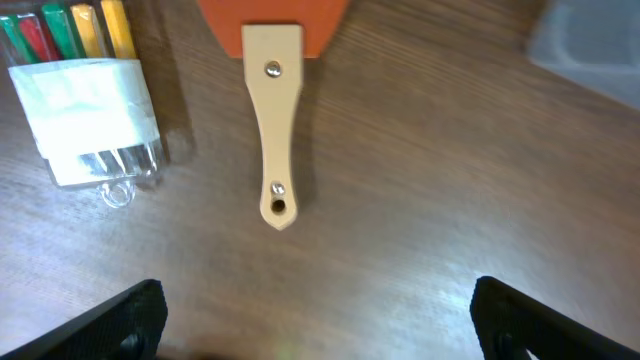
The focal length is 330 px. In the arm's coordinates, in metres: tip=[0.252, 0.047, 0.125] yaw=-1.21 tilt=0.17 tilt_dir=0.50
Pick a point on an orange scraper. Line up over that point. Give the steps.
Orange scraper: at (274, 31)
Spot straight below the gripper: (324, 172)
Error right in the image ≈ -0.030 m
Error up in the image ≈ 0.088 m
Image right, in the arm's axes = (cos(yaw), sin(yaw)) = (cos(-1.21), sin(-1.21)) = (0.353, -0.936)
Image up, in the arm's axes = (-sin(yaw), cos(yaw)) = (0.936, 0.353)
Move = error right × image right + error up × image up = -0.030 × (0.353, -0.936) + 0.088 × (0.936, 0.353) = (0.072, 0.059) m
Goal = tip + move = (0.252, 0.047) + (0.072, 0.059) = (0.324, 0.106) m
Distance to move = √(0.072² + 0.059²) = 0.093 m
Lined up to begin with (within 0.02 m)? 0.093 ≥ 0.02, so no
